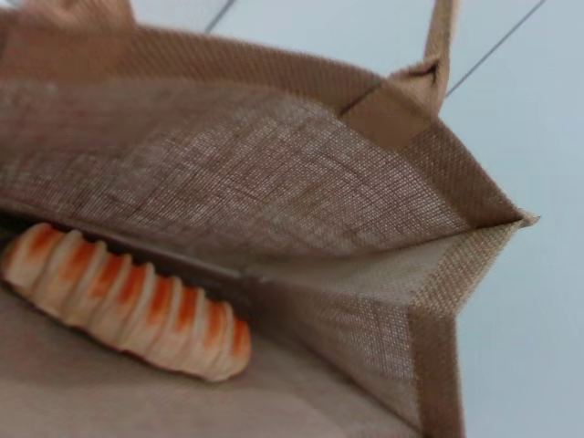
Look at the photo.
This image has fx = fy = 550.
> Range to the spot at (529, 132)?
Approx. 0.497 m
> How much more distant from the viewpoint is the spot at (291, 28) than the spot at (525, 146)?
Approx. 0.194 m
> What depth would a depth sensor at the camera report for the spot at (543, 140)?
Approx. 0.497 m
